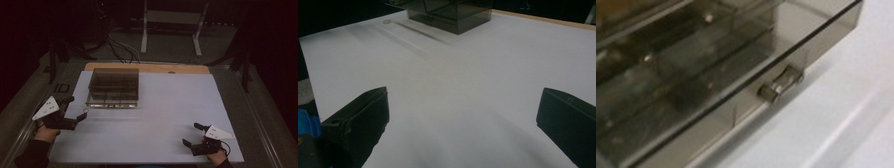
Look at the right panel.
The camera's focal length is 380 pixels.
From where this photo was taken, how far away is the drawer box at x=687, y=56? Roughly 26.2 centimeters.
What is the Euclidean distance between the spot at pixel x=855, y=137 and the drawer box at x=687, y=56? Roughly 14.6 centimeters.
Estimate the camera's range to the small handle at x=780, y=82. Roughly 22.5 centimeters.
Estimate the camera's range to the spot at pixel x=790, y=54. Roughly 22.9 centimeters.
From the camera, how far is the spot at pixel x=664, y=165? Roughly 17.9 centimeters.
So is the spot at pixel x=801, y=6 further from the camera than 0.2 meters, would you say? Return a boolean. True
